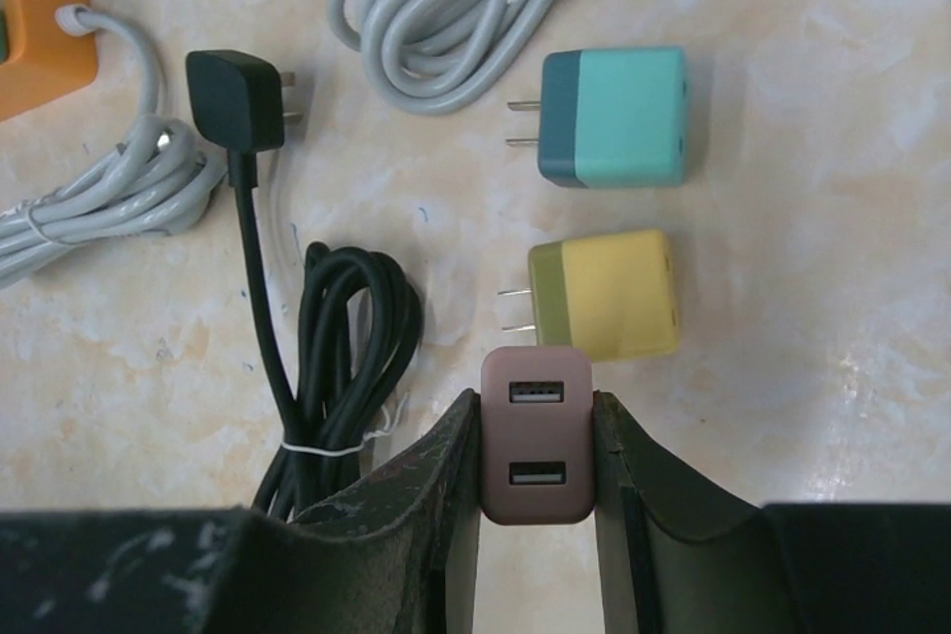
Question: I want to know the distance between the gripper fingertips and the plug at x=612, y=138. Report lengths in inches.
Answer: around 3.4 inches

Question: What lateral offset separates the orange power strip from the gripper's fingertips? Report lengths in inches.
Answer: 9.8 inches to the left

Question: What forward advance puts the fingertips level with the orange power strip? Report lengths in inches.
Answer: around 7.7 inches

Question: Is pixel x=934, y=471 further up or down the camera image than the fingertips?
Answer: down

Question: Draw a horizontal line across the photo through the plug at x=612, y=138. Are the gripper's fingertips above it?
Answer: no

